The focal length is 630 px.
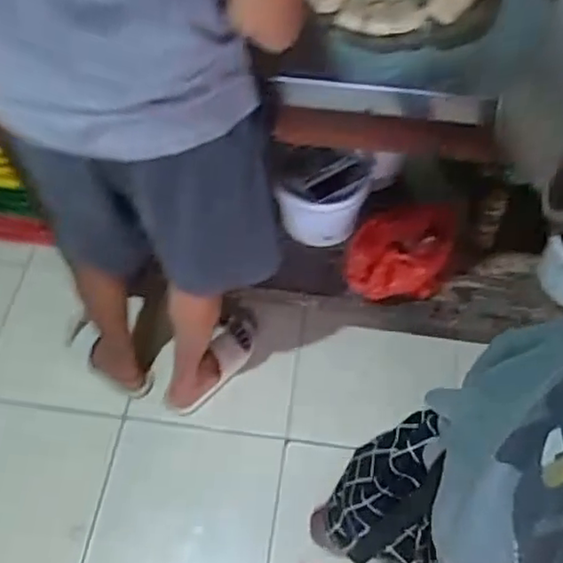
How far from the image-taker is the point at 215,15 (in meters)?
0.691

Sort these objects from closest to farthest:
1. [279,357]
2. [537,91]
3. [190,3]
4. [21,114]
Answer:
1. [190,3]
2. [21,114]
3. [537,91]
4. [279,357]

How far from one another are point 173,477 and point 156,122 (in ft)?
3.191

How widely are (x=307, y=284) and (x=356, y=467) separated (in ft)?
2.495

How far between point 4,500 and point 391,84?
1232 millimetres

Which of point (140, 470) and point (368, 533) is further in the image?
point (140, 470)

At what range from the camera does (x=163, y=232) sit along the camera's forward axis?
3.440 ft

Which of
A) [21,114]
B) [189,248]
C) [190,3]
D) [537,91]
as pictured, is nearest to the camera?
[190,3]

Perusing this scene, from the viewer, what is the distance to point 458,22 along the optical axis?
987mm

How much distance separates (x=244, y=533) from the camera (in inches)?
56.16

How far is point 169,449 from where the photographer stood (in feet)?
4.942

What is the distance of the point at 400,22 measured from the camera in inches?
38.44

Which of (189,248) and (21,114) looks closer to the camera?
(21,114)

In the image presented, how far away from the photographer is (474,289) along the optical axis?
4.875 feet

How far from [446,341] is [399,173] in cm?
47.2

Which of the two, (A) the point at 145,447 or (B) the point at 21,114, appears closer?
(B) the point at 21,114

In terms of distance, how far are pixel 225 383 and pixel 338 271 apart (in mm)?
404

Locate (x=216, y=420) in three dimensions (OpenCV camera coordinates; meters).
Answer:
(-0.159, 0.341, 1.545)

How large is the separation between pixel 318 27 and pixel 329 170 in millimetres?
469

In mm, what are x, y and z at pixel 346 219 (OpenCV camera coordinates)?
(153, -144, 1467)

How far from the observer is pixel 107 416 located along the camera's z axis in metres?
1.556

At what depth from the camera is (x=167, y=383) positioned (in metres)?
1.566

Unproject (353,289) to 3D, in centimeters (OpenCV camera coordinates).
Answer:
(16.5, 1.9, 142.6)
